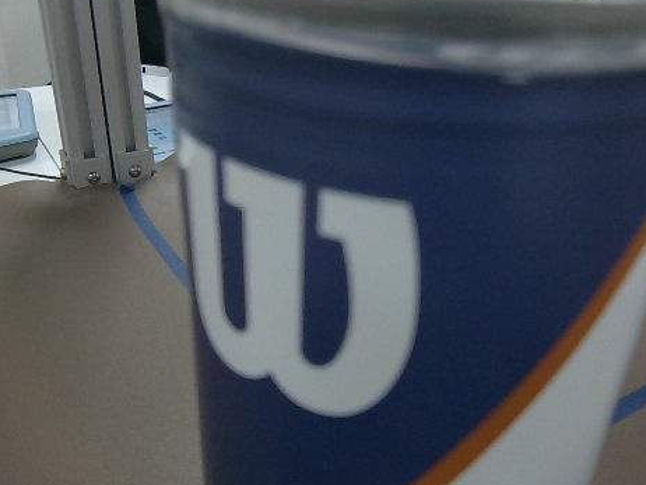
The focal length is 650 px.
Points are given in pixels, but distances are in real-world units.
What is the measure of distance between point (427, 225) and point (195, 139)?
0.102 ft

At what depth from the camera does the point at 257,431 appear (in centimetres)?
9.2

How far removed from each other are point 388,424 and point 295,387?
13 millimetres

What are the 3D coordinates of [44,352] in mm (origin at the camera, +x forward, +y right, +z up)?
(345, -148, -59)

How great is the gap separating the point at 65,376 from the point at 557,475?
0.951 ft

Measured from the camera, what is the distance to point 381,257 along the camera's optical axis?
70 millimetres

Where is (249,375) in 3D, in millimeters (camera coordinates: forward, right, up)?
(88, -10, -18)

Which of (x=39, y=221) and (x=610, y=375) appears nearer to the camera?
(x=610, y=375)

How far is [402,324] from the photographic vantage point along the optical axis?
0.241ft

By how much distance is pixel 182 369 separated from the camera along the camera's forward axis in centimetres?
33.7

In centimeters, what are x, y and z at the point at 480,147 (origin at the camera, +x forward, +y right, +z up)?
(6.4, 1.6, 0.9)

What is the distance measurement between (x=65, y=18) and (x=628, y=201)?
46.7 centimetres

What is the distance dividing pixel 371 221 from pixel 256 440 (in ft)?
0.138

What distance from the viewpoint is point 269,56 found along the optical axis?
0.066m

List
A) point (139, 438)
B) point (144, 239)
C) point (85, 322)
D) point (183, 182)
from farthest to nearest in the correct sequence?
point (144, 239) → point (85, 322) → point (139, 438) → point (183, 182)

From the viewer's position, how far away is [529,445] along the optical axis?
0.085 metres

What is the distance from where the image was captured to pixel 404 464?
84 mm

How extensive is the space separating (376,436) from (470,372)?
0.051 ft

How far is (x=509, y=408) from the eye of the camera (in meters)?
0.080

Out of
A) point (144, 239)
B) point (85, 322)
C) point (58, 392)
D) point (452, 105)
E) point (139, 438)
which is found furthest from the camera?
point (144, 239)

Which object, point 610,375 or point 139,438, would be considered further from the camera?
point 139,438

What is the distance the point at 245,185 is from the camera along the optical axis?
7.5cm

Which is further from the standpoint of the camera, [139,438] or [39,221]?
[39,221]
